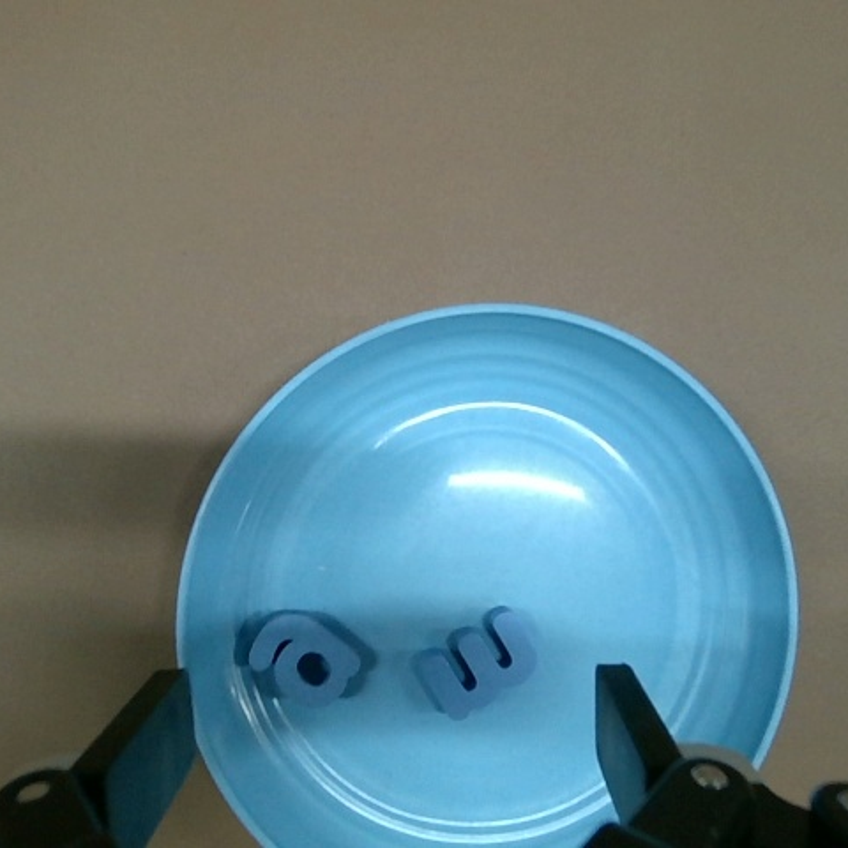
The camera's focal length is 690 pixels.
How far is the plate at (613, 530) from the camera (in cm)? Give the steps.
Physical span ≈ 19.3 cm
Edge pixels: (181, 576), (795, 576)
Span in pixels = 795 - 181 = 614 px
Distance = focal length * physical span / span in pixels = 690 * 19.3 / 614 = 21.7 cm
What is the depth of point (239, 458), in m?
0.207
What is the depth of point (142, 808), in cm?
12.3
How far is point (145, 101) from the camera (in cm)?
23.0
